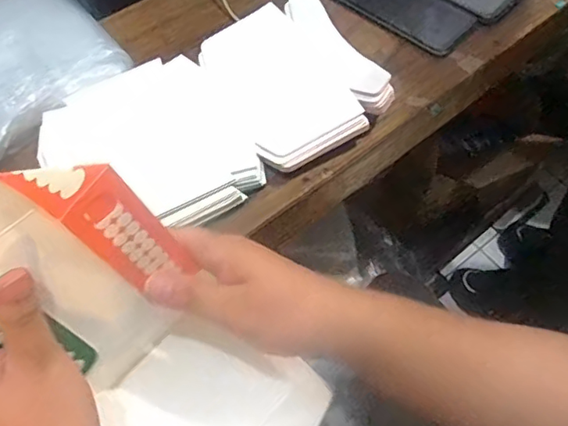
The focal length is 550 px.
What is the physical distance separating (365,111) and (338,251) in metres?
0.452

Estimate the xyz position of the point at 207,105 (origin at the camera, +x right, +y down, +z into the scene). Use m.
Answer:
(-0.077, -0.107, 0.539)

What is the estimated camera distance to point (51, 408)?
0.883 ft

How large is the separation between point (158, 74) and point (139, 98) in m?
0.033

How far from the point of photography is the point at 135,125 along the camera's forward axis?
0.527 meters

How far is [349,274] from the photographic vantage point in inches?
35.45

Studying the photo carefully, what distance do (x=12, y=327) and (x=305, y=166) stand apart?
12.02 inches

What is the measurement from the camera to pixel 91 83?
0.545m

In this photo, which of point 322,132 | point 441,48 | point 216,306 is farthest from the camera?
point 441,48

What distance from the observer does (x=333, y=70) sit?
1.737 feet

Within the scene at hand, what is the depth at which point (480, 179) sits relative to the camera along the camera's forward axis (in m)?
1.059

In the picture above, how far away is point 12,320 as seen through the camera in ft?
0.838

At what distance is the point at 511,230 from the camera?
4.148 feet

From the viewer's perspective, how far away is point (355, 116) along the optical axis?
506 millimetres

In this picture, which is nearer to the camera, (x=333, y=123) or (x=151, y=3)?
(x=333, y=123)

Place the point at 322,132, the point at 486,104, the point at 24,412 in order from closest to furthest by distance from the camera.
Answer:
the point at 24,412, the point at 322,132, the point at 486,104

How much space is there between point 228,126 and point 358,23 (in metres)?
0.202

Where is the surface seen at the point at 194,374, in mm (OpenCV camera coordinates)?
(-59, 104, 371)

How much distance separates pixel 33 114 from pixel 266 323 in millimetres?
351

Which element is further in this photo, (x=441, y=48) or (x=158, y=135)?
(x=441, y=48)

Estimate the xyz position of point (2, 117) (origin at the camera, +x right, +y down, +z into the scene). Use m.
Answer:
(-0.263, -0.089, 0.501)

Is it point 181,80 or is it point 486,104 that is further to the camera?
point 486,104

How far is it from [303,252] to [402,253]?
197 millimetres
